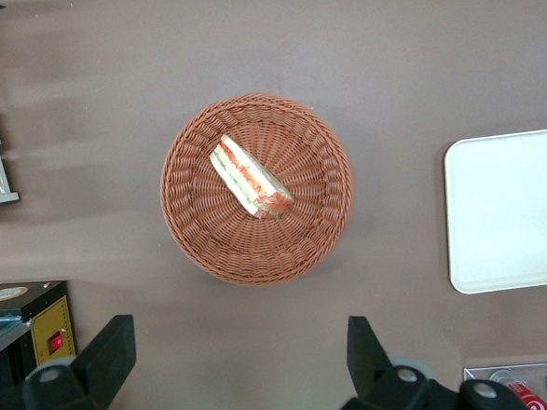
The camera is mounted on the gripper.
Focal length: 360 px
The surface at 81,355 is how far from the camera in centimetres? approx. 11.5 centimeters
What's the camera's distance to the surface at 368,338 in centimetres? approx. 12.5 centimeters
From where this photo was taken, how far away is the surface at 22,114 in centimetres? approx. 58.2 centimeters
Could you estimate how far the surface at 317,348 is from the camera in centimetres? approx. 64.4 centimeters
